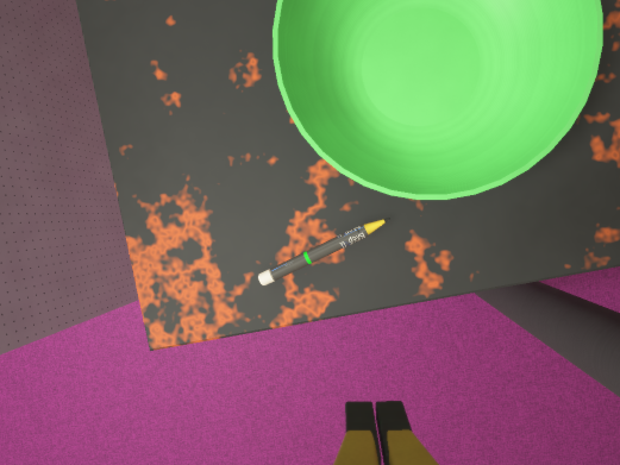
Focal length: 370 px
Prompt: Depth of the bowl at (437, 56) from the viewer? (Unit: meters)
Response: 0.240m.

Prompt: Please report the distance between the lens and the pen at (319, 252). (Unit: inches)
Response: Roughly 10.0in.

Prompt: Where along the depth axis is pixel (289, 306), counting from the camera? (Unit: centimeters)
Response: Looks like 26.9cm.

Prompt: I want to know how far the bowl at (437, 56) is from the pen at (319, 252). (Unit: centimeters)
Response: 15.6cm or so.

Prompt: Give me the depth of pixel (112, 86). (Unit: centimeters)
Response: Close to 27.8cm.

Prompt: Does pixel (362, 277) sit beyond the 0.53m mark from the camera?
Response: No.

